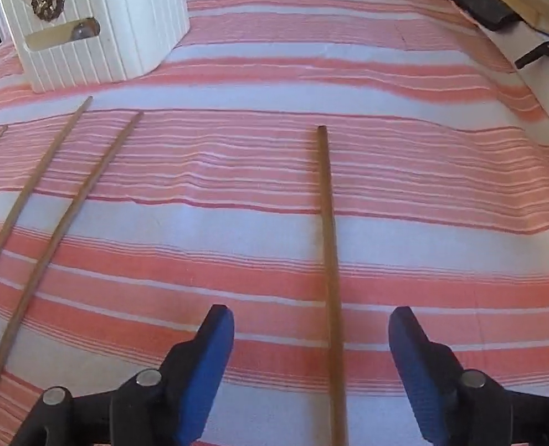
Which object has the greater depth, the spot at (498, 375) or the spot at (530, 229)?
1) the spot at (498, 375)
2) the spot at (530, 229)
2
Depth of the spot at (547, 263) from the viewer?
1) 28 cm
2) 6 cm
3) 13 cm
3
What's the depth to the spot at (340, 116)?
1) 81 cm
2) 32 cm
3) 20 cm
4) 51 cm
3
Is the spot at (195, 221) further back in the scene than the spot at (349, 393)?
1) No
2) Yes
2
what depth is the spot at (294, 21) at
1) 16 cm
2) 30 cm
2
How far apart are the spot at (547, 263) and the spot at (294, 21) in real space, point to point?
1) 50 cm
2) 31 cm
2
